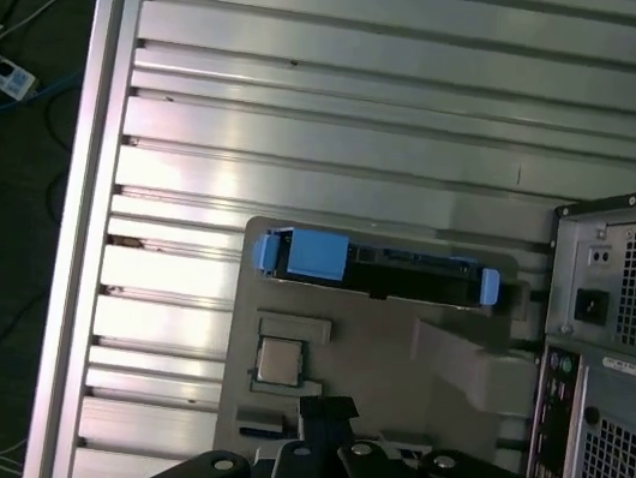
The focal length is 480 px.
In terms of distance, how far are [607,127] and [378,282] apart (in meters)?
0.299

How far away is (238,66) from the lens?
0.382 m

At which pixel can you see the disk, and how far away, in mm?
[391,272], 226 mm

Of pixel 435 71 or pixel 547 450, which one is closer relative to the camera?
pixel 547 450

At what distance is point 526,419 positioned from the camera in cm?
38.8

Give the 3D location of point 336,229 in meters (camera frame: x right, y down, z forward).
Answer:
(0.014, -0.007, 0.380)

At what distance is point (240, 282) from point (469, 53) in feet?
0.867

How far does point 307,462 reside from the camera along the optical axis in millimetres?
105

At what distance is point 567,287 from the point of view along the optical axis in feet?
1.253

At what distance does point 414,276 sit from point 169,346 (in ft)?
0.740

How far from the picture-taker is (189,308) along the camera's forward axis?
37.1 cm

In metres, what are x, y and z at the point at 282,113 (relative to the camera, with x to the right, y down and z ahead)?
(-0.029, -0.102, 0.385)

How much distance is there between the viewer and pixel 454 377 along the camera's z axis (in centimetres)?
28.1

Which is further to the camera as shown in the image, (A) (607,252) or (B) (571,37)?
(B) (571,37)

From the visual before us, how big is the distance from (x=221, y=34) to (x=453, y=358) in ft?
0.987

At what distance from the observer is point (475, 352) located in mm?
252

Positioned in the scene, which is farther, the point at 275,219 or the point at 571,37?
the point at 571,37

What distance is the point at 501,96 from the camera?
398 millimetres
